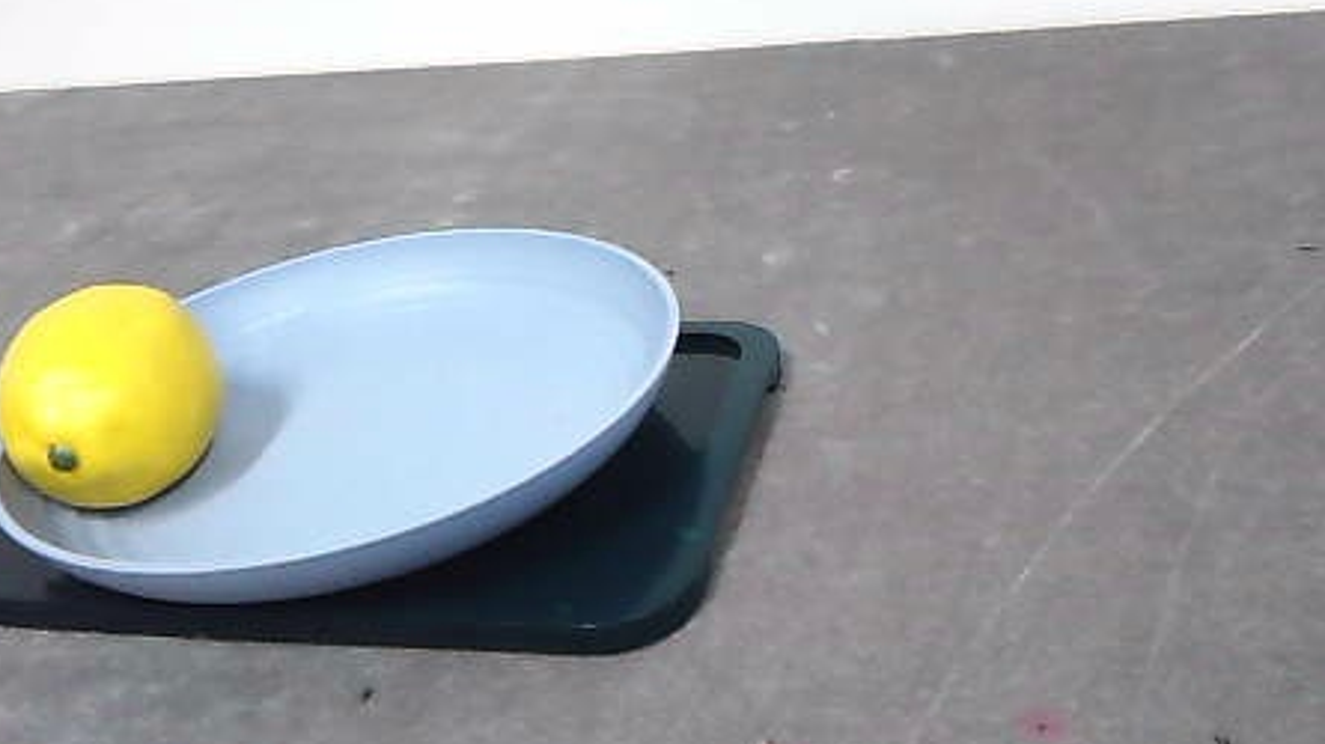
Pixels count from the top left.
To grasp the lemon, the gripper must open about 6.2 centimeters.
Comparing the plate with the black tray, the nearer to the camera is the black tray.
